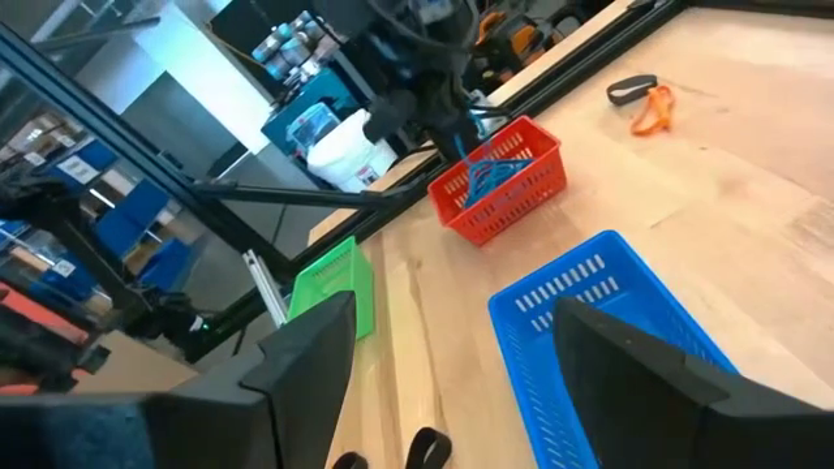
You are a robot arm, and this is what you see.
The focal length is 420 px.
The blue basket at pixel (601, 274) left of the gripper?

no

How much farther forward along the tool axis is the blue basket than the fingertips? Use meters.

around 0.201 m

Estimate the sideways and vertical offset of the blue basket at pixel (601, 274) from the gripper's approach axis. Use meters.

0.131 m right / 0.086 m down

